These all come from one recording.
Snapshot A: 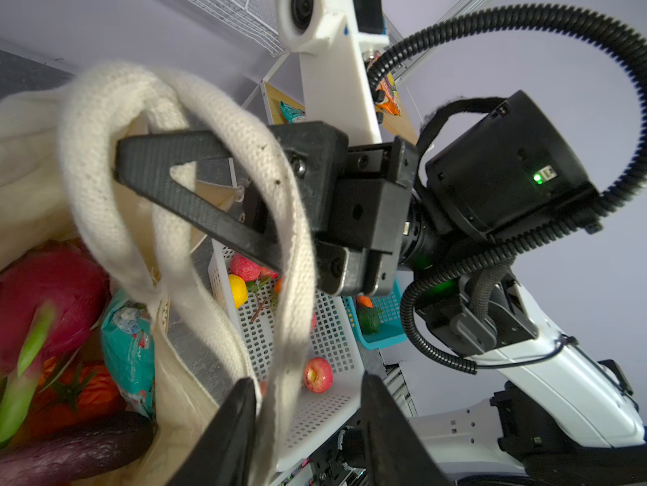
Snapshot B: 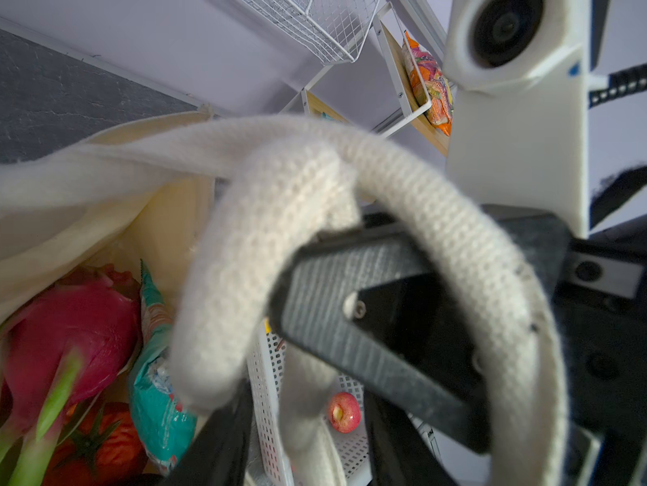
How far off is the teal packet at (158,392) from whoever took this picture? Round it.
19 cm
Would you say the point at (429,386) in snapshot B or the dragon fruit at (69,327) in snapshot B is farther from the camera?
the dragon fruit at (69,327) in snapshot B
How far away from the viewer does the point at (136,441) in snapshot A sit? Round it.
24 cm
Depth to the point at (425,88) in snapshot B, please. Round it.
40 cm
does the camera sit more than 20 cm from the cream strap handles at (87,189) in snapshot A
no
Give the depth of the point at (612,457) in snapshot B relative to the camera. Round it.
8 cm
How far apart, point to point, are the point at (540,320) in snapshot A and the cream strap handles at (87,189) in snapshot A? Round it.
30 cm
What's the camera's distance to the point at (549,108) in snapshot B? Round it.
9 cm
